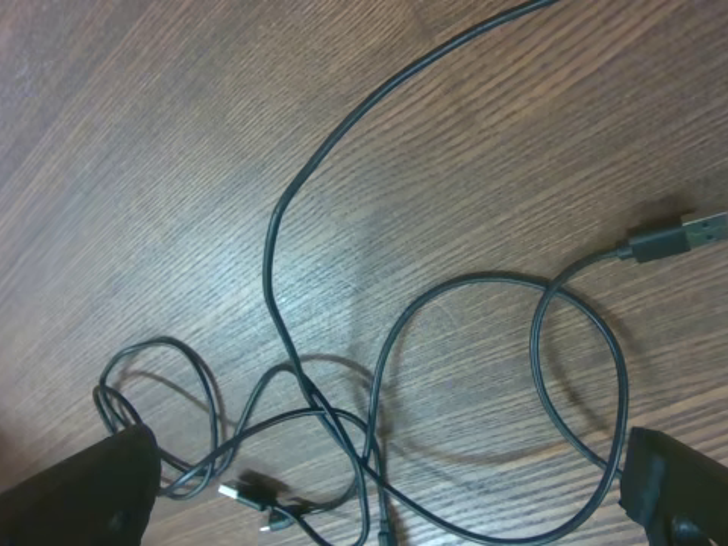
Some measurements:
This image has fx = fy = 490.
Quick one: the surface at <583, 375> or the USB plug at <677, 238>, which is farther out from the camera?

surface at <583, 375>

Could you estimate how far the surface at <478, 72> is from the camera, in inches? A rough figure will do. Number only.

7

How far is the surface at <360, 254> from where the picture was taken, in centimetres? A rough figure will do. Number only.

22

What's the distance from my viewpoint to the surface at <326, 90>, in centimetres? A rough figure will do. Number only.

21

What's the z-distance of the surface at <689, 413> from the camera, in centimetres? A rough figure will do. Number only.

17

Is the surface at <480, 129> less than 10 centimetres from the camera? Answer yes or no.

no

